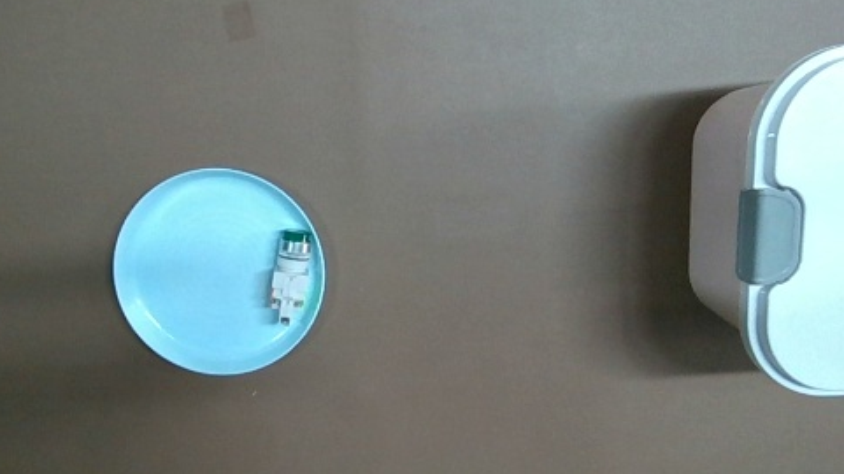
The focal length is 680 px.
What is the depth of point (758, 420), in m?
0.638
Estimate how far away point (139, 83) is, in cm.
57.9
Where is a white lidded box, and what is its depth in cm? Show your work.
Position in the image: (827, 236)
Opposite edges: (789, 71), (789, 385)
Size in pixels = 385 - 71 = 314 px
True size ≈ 21.3 cm
Distance = focal length * true size / size in pixels = 680 * 21.3 / 314 = 46.1 cm
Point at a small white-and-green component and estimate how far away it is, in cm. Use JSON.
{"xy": [292, 278], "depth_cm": 57.7}
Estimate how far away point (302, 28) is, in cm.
56.9
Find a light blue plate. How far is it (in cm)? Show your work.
Position in the image: (188, 280)
Opposite edges: (113, 272), (325, 272)
Size in pixels = 325 - 113 = 212 px
True size ≈ 18.7 cm
Distance = focal length * true size / size in pixels = 680 * 18.7 / 212 = 60.0 cm
